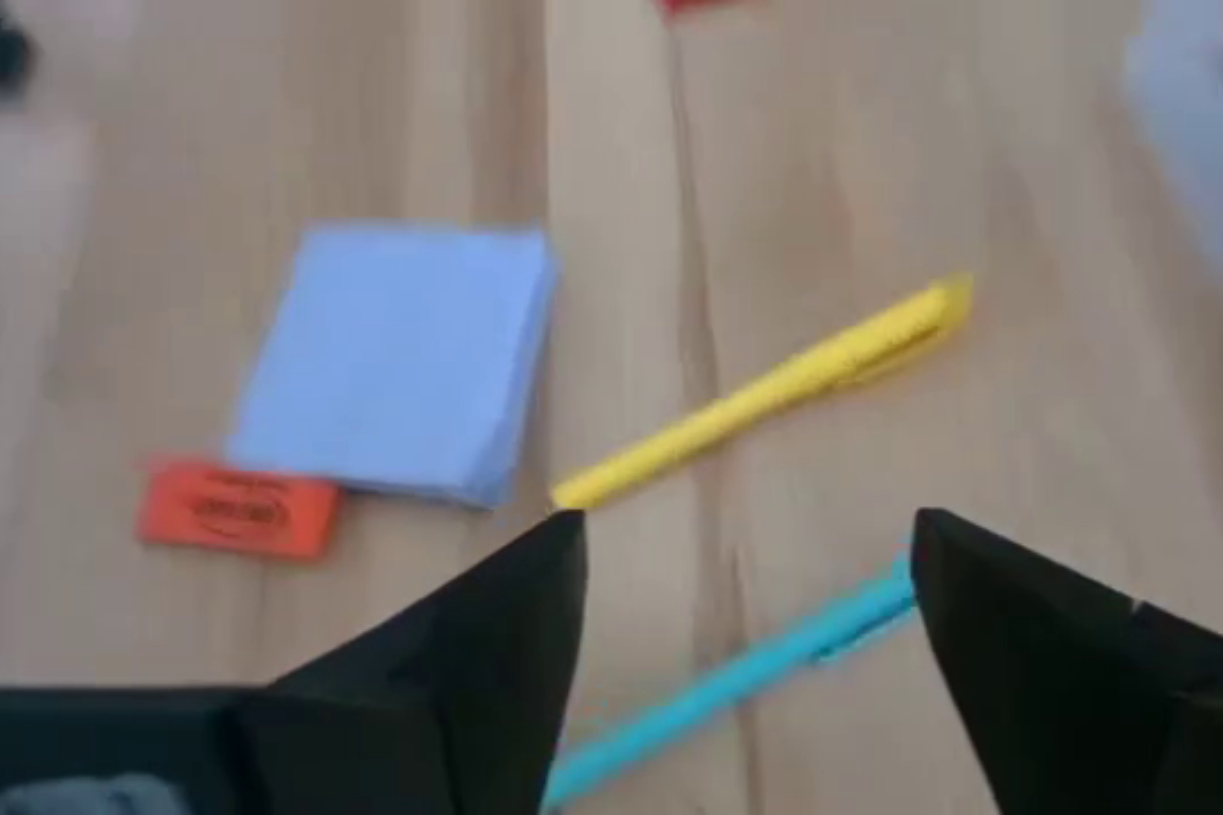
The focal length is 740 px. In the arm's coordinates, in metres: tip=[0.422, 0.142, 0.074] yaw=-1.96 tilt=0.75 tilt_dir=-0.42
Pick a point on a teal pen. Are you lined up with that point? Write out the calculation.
Teal pen: pixel (852, 621)
Spot straight below the gripper: (710, 607)
Error right in the image ≈ 0.036 m
Error up in the image ≈ -0.004 m
Image right, in the arm's axes = (cos(yaw), sin(yaw)) = (cos(-1.96), sin(-1.96)) = (-0.379, -0.925)
Image up, in the arm's axes = (-sin(yaw), cos(yaw)) = (0.925, -0.379)
Move = error right × image right + error up × image up = 0.036 × (-0.379, -0.925) + (-0.004) × (0.925, -0.379) = (-0.017, -0.032) m
New position = tip + move = (0.422, 0.142) + (-0.017, -0.032) = (0.405, 0.110) m
Distance to move = √((-0.017)² + (-0.032)²) = 0.036 m
Lined up (within 0.02 m)? 0.036 ≥ 0.02, so no
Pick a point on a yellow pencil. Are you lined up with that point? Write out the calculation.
Yellow pencil: pixel (879, 342)
Spot straight below the gripper: (710, 607)
Error right in the image ≈ 0.050 m
Error up in the image ≈ 0.073 m
Image right, in the arm's axes = (cos(yaw), sin(yaw)) = (cos(-1.96), sin(-1.96)) = (-0.379, -0.925)
Image up, in the arm's axes = (-sin(yaw), cos(yaw)) = (0.925, -0.379)
Move = error right × image right + error up × image up = 0.050 × (-0.379, -0.925) + 0.073 × (0.925, -0.379) = (0.049, -0.074) m
New position = tip + move = (0.422, 0.142) + (0.049, -0.074) = (0.471, 0.068) m
Distance to move = √(0.049² + (-0.074)²) = 0.089 m
Lined up (within 0.02 m)? 0.089 ≥ 0.02, so no
